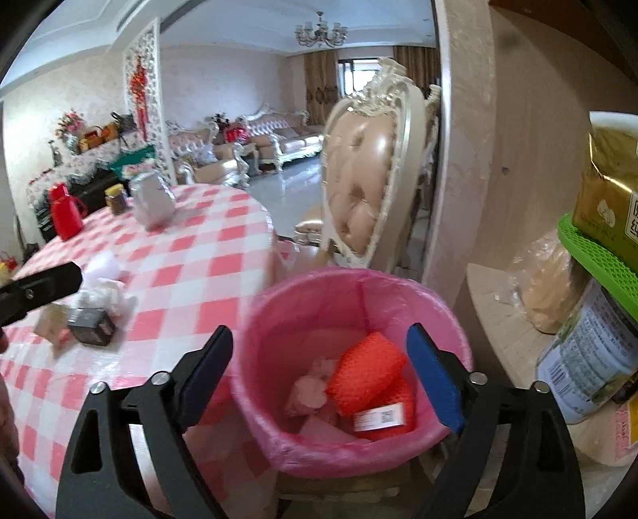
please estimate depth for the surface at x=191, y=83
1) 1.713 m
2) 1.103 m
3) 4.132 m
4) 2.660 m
4
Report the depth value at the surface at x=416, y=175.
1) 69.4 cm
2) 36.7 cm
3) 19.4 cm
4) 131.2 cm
2
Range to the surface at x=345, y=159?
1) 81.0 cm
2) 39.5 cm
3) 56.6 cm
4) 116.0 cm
3
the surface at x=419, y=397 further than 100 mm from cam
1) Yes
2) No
1
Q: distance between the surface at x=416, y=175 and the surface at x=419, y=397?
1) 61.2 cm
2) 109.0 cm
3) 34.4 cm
3
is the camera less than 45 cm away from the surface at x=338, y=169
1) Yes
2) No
2
